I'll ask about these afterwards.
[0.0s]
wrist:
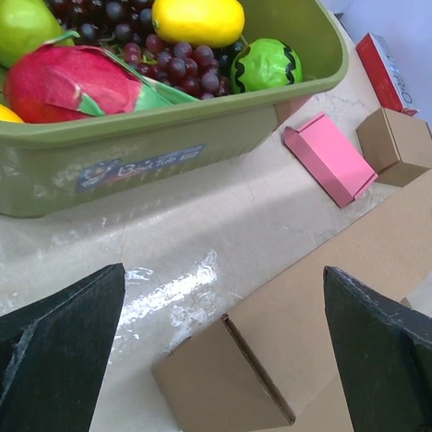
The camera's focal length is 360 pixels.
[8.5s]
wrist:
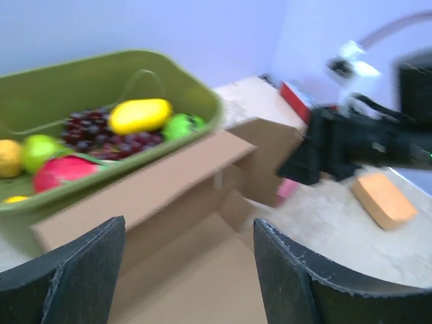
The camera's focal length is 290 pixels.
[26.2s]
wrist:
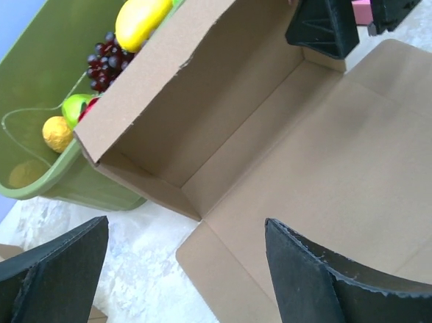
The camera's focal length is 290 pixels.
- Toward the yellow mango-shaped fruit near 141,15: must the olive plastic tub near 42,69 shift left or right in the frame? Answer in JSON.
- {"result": "right"}
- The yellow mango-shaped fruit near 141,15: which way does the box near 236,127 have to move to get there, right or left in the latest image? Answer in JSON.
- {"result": "left"}
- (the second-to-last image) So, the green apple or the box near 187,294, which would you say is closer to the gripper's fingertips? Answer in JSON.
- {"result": "box"}
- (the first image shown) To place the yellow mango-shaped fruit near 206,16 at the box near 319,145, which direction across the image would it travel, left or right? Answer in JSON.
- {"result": "right"}
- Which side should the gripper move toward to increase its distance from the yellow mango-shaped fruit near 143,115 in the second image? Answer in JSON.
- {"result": "right"}
